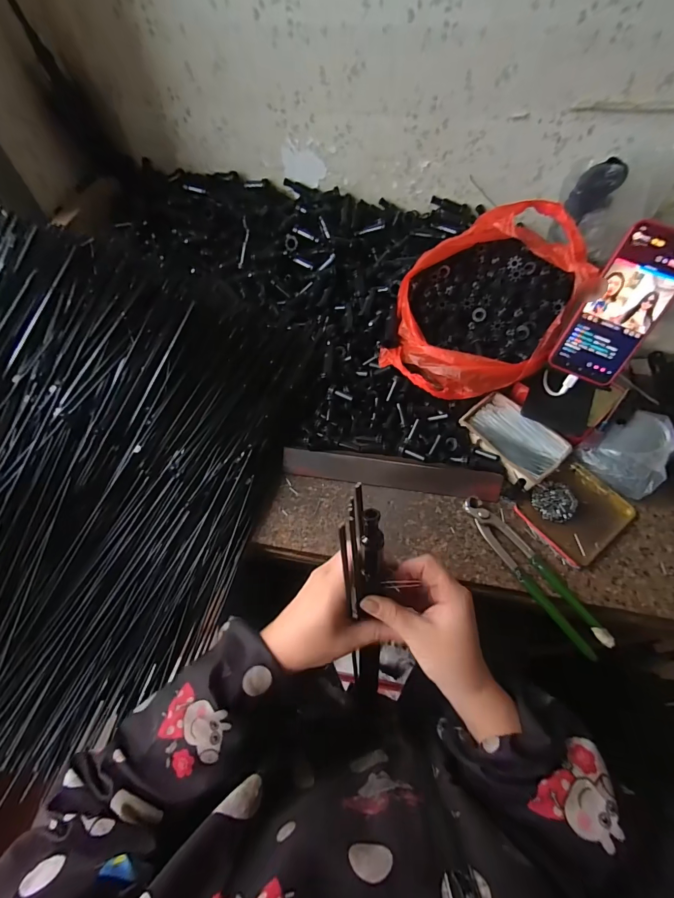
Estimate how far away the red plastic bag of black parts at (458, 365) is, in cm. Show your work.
Endpoints: (379, 365), (579, 232)
Real span ≈ 32.2 cm
Apparent span = √((579 − 379)² + (365 − 232)²) = 240 px
Focal length ≈ 360 px
Distance from the camera = focal length × real span / apparent span = 360 × 32.2 / 240 = 48.3 cm
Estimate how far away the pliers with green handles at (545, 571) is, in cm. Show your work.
Endpoints: (472, 497), (606, 648)
Real span ≈ 23.4 cm
Apparent span = √((606 − 472)² + (648 − 497)²) = 202 px
Distance from the camera = focal length × real span / apparent span = 360 × 23.4 / 202 = 41.7 cm
